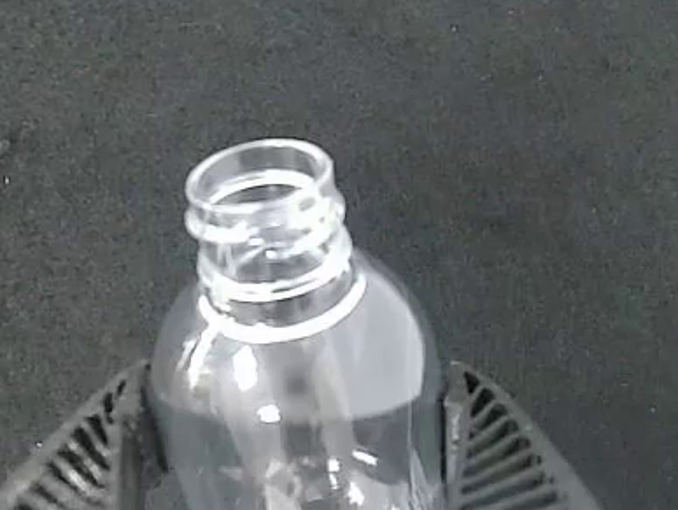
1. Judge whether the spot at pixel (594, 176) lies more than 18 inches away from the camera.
Nope.
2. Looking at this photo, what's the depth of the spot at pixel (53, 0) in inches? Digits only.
9.8
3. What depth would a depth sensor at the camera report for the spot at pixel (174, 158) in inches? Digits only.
9.4
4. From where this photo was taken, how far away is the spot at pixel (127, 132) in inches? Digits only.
9.4
